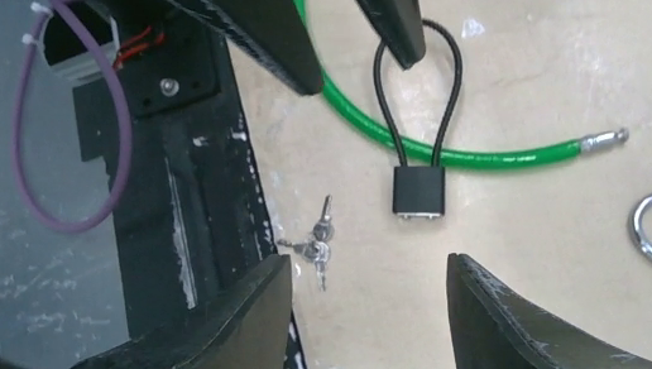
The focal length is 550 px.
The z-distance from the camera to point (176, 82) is forty-two centimetres.
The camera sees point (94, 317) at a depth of thirty-nine centimetres.
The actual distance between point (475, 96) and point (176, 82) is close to twenty-two centimetres.
